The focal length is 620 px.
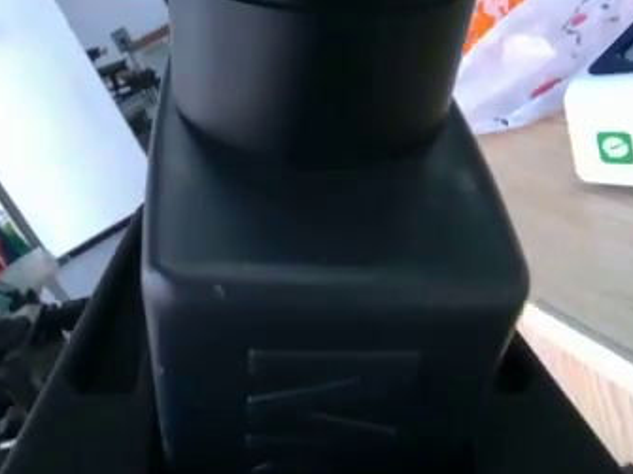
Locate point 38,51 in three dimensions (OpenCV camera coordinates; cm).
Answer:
(-146.5, -98.2, 308.4)

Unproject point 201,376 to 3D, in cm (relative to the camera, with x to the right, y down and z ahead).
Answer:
(-1.2, 1.5, 6.5)

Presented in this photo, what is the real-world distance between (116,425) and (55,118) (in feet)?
11.447

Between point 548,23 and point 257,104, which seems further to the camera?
point 548,23

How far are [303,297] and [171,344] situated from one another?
0.014 metres

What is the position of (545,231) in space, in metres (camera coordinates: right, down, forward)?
(0.114, -0.003, 0.330)

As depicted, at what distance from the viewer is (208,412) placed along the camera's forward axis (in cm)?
6.9

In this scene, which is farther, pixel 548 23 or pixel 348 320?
pixel 548 23

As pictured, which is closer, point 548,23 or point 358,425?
point 358,425

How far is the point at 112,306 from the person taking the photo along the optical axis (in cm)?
8.8

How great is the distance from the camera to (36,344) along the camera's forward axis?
1.486ft

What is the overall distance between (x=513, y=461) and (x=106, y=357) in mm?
54

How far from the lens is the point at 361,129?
0.068m

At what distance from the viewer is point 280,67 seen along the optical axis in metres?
0.063

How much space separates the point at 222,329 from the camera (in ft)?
0.199

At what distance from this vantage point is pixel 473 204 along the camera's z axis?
0.069m

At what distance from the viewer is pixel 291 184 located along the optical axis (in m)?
0.068

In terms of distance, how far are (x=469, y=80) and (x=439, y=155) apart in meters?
0.397

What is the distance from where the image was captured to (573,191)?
34.9cm

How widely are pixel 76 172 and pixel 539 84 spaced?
3250 millimetres
